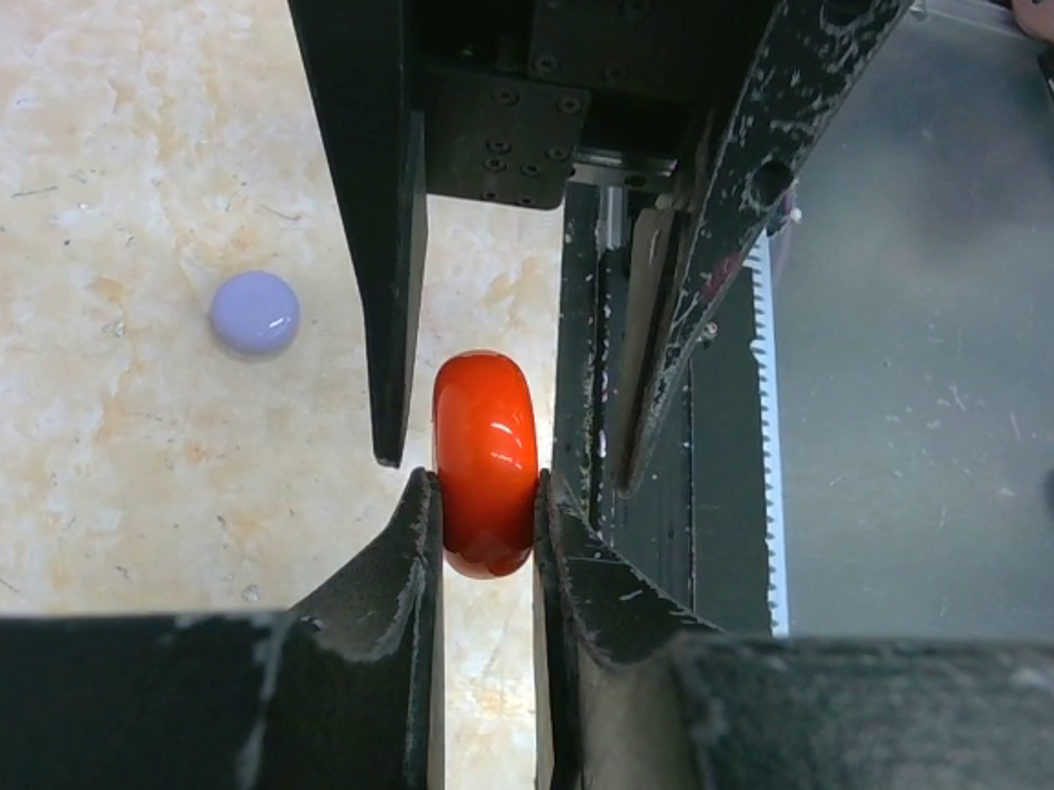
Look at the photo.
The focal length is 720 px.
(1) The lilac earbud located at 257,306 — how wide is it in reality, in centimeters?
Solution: 4.9 centimeters
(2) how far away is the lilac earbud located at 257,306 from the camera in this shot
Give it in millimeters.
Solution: 412 millimeters
